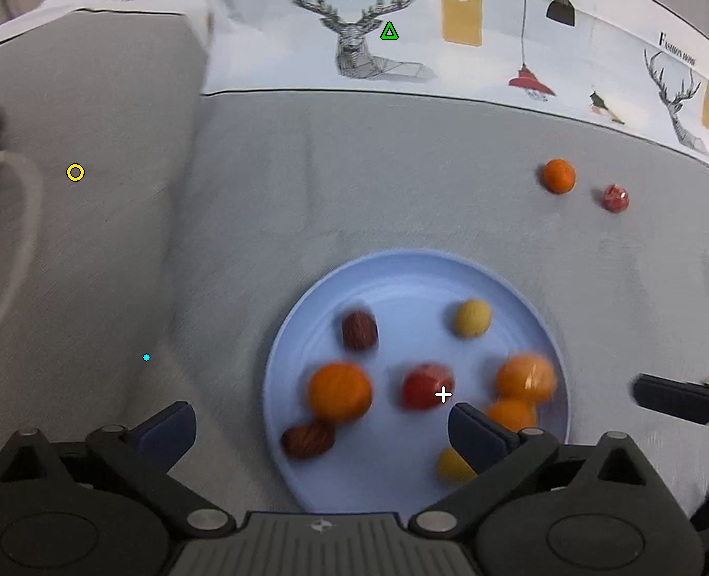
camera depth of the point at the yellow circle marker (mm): 155
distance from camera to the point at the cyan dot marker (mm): 190
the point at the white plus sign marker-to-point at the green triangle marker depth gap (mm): 217
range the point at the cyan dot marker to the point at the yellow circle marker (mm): 109
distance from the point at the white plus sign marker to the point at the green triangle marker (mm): 465
